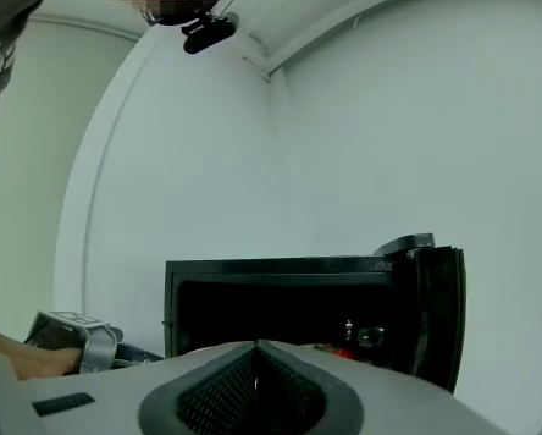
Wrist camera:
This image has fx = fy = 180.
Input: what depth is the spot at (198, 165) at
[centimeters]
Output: Its depth is about 80.5 centimetres.
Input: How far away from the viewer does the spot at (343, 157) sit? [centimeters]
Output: 97.9 centimetres from the camera.
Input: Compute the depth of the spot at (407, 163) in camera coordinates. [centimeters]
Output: Roughly 75.4 centimetres.
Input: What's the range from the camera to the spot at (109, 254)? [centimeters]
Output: 49.0 centimetres from the camera.
